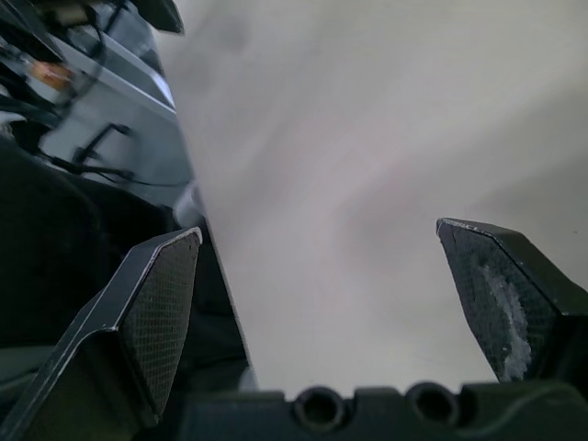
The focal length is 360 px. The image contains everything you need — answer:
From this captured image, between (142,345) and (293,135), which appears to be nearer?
(142,345)

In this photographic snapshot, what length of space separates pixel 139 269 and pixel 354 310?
0.099 m

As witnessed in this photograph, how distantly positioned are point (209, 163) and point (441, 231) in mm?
169

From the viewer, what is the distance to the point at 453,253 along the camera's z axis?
0.094 meters

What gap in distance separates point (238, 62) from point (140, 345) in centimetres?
22.8

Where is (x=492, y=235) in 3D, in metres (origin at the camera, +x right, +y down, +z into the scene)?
(0.042, 0.003, 0.076)

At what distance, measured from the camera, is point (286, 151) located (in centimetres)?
19.8

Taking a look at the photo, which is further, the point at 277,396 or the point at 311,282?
the point at 311,282

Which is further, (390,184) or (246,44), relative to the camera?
(246,44)

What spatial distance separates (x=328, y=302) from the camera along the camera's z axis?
15.8cm

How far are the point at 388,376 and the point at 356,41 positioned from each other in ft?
0.538

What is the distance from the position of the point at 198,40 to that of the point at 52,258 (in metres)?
0.199

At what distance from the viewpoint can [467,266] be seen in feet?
0.285

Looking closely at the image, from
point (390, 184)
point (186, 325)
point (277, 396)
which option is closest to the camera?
point (277, 396)

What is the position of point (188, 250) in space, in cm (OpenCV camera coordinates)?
(-2.9, 0.8, 9.7)

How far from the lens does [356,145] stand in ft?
0.565

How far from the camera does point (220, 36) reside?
0.889ft

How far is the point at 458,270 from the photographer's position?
0.091 meters

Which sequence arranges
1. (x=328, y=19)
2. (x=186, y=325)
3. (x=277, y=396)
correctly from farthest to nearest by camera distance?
(x=328, y=19), (x=186, y=325), (x=277, y=396)

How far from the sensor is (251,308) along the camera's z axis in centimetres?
18.3

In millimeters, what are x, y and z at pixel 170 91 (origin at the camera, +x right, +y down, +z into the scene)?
(-104, -106, 292)

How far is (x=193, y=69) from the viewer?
28.1cm

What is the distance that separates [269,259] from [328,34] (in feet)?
0.434
